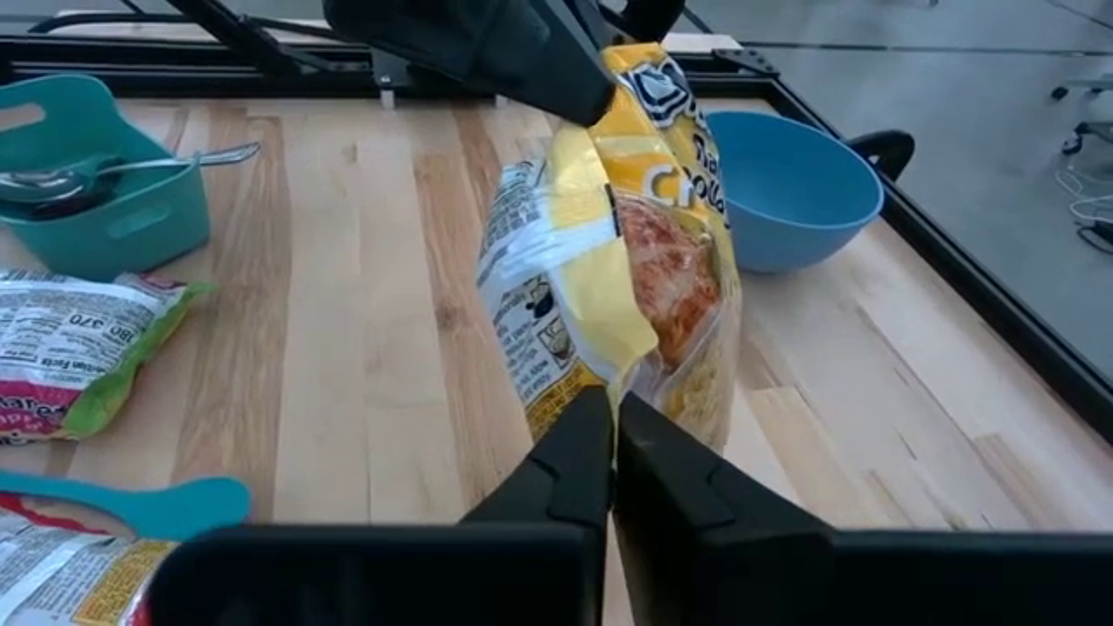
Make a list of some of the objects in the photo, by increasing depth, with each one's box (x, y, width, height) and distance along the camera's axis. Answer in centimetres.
- white red snack bag: [0, 496, 176, 130]; 20.3 cm
- blue plastic spoon: [0, 471, 250, 70]; 24.6 cm
- pink green snack bag: [0, 270, 210, 175]; 25.8 cm
- teal plastic basket: [0, 75, 210, 205]; 33.0 cm
- metal spoon: [0, 143, 261, 60]; 35.7 cm
- blue bowl: [708, 111, 175, 162]; 45.6 cm

